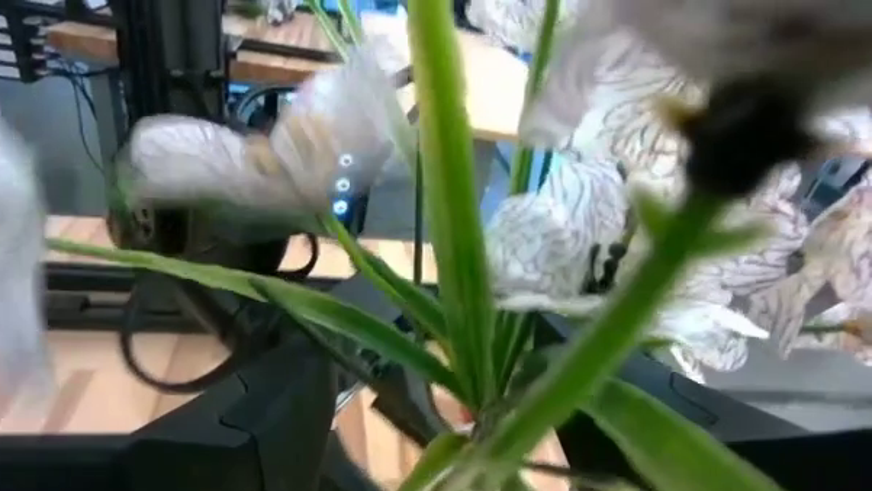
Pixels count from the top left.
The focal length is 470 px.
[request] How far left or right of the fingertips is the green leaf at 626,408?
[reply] right 2.3 cm
